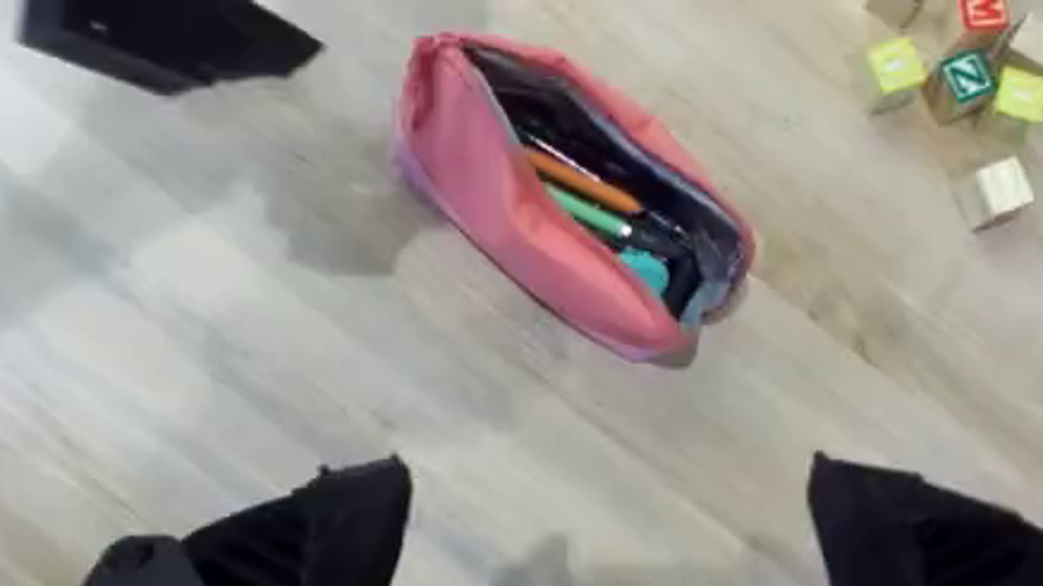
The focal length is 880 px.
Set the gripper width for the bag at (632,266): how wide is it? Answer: 0.113 metres
